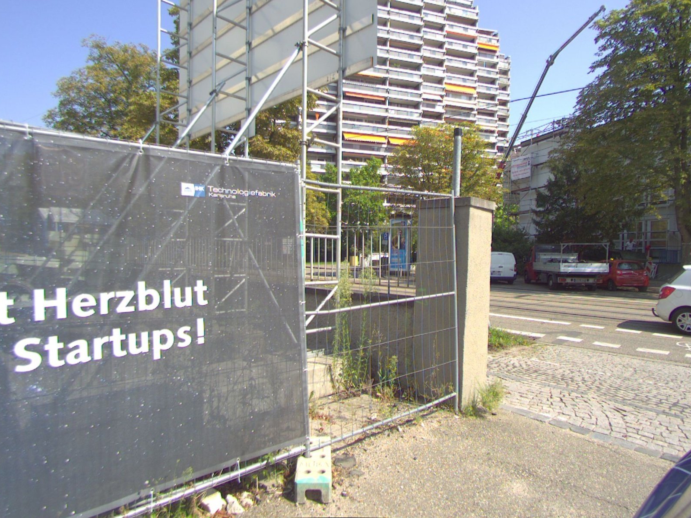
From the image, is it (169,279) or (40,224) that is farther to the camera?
(169,279)

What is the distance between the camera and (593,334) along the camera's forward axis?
906cm

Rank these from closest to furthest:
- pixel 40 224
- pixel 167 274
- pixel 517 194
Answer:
pixel 40 224, pixel 167 274, pixel 517 194

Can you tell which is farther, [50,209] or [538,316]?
[538,316]

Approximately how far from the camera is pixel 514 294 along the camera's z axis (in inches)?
665

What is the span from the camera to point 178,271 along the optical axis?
2.33 m

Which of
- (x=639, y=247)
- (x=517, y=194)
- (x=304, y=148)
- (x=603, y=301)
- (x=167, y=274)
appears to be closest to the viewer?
(x=167, y=274)

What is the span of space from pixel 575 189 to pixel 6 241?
2815 cm

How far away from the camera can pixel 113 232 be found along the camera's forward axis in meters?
2.14

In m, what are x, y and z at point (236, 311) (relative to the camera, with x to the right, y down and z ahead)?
(-1.60, 0.73, 6.26)

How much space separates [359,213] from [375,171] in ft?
19.8

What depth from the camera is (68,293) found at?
201 cm

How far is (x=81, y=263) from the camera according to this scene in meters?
2.04

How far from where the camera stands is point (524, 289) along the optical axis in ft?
67.1

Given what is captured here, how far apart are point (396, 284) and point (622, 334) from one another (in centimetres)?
671

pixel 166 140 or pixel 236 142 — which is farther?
pixel 236 142

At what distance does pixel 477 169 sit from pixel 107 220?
93.1 feet

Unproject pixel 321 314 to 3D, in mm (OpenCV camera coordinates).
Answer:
(-310, 696, 5542)

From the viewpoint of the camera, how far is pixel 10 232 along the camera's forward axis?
1.87 m

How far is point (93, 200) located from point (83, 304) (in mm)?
490

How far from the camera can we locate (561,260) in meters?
20.5

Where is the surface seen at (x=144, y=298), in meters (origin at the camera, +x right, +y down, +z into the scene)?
(-1.03, 0.19, 2.19)

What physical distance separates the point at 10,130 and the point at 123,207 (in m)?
0.54
